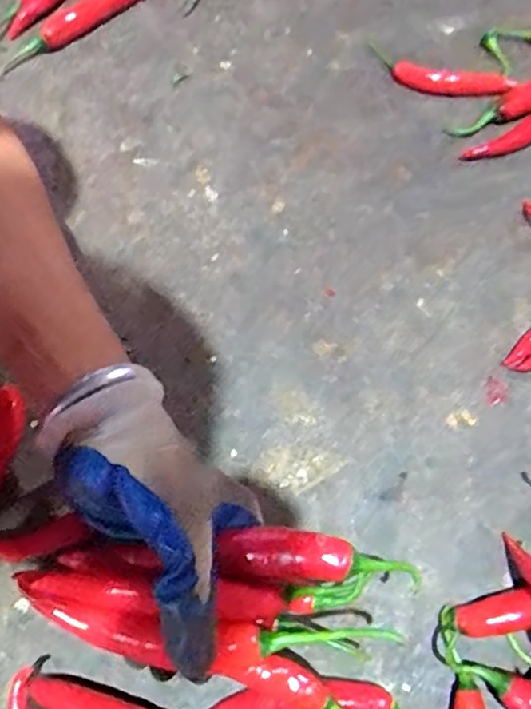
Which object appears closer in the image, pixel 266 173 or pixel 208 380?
pixel 208 380

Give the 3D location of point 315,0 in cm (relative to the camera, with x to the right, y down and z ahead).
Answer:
(4.6, -31.6, 56.0)

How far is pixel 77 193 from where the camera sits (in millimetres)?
469

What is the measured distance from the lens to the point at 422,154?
18.27 inches

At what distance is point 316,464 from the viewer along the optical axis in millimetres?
372

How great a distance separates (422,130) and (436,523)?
296mm

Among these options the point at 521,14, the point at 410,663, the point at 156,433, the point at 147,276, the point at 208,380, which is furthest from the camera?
the point at 521,14

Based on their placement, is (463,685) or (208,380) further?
(208,380)

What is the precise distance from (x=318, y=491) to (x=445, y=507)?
0.249 feet

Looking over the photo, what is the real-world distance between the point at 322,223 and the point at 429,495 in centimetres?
20.4

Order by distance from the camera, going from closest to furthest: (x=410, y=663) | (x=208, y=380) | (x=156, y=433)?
(x=156, y=433) < (x=410, y=663) < (x=208, y=380)

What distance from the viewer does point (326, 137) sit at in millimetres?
480

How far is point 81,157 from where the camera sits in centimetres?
48.4

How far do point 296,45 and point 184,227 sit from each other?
7.87 inches

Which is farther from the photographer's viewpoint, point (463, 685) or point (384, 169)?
point (384, 169)

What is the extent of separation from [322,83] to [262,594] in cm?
39.4

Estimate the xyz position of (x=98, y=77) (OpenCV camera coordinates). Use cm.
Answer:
(-13.8, -22.9, 52.3)

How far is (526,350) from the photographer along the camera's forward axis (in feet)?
1.259

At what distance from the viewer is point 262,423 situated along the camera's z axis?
385 millimetres

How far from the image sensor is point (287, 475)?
1.217 ft

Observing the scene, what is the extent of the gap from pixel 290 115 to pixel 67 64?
0.198m

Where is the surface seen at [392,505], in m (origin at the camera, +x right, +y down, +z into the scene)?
(0.076, 0.091, 0.363)

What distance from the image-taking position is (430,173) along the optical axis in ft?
1.500
